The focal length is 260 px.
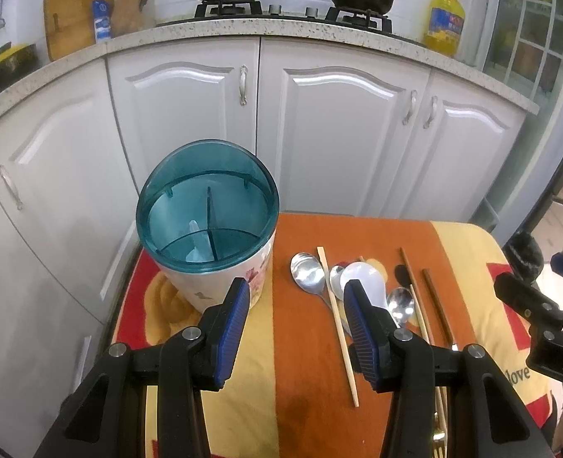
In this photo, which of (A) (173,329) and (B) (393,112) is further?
(B) (393,112)

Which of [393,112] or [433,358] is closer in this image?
[433,358]

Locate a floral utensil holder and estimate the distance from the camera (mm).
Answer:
(216, 274), 173 mm

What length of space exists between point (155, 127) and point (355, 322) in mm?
771

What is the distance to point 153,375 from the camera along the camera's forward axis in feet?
0.216

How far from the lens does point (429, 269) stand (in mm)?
304

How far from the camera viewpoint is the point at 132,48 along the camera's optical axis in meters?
0.466

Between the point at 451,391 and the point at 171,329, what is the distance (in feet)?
0.852

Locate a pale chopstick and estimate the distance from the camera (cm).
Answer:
(339, 328), 25.4 cm

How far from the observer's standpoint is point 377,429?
0.178 metres

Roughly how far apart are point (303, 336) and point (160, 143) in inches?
27.76

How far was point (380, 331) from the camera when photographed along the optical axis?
0.079 metres

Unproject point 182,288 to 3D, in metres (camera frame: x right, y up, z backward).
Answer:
(-0.083, -0.049, -0.199)

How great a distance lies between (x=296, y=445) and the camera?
17.0cm

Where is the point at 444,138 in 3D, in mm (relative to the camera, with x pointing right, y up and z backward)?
(497, 276, -636)

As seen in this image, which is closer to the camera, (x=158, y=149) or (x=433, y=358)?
(x=433, y=358)

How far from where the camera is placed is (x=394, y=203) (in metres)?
0.844

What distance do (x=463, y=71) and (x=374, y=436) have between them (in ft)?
2.558

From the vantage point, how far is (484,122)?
0.568m
